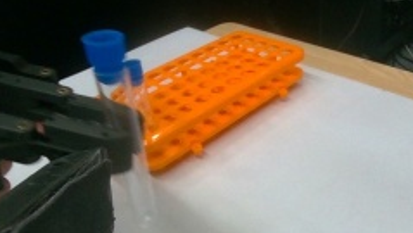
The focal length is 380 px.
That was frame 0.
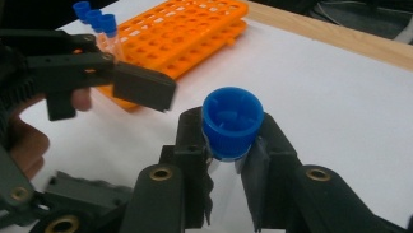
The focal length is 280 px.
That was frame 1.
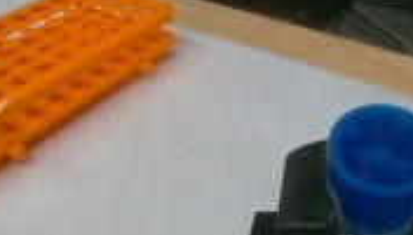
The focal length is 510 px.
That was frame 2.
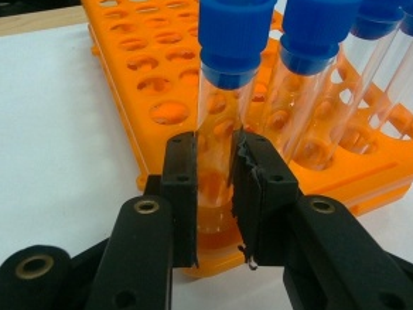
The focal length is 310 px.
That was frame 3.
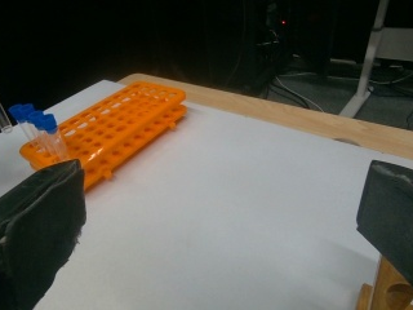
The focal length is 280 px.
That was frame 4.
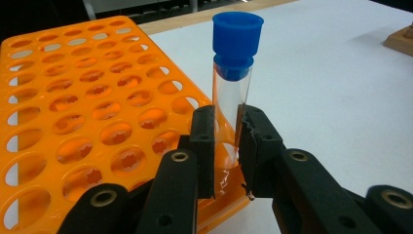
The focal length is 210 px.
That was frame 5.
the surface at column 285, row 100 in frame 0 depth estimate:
17.9 in.
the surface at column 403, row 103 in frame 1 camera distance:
12.3 in.
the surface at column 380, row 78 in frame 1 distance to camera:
13.6 in.
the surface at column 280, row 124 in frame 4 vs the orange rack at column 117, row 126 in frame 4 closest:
The orange rack at column 117, row 126 in frame 4.
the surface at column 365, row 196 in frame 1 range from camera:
9.5 in.
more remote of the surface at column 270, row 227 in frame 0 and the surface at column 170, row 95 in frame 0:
The surface at column 170, row 95 in frame 0.
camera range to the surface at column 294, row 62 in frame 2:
19.0 in.
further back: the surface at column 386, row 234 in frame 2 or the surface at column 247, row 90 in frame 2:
The surface at column 247, row 90 in frame 2.
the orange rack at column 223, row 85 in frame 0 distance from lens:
16.3 in.
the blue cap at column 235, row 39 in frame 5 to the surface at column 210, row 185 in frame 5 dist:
2.1 in.
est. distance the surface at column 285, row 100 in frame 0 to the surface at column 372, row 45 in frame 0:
52.7 in.
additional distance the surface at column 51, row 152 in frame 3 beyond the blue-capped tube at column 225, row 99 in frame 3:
4.4 in.
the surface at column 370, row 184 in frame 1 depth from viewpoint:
9.8 in.
